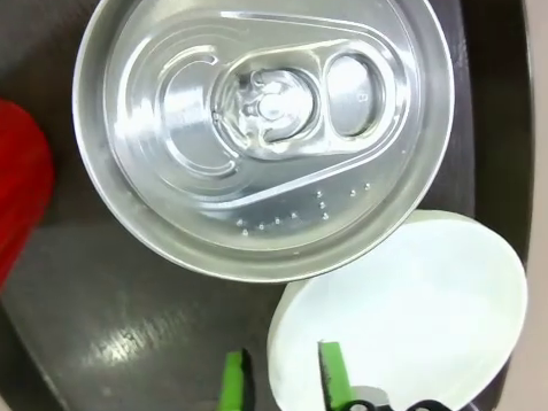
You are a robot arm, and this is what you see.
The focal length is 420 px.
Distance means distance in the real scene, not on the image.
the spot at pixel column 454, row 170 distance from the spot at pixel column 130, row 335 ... 18.6 centimetres
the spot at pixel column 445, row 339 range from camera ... 19.5 centimetres
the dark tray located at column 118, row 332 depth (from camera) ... 19.5 centimetres
